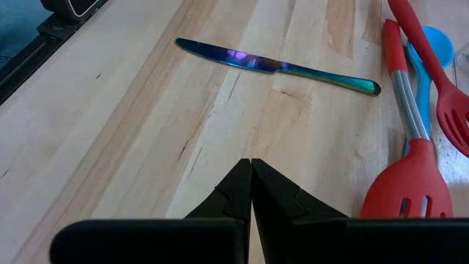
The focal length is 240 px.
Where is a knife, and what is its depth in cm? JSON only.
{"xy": [235, 58], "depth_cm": 24.2}
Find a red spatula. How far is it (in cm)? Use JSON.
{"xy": [407, 193], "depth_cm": 17.4}
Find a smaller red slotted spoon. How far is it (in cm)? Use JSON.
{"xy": [453, 99], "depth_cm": 25.5}
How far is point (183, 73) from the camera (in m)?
0.219
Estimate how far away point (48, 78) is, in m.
0.186
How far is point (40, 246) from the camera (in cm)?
13.8
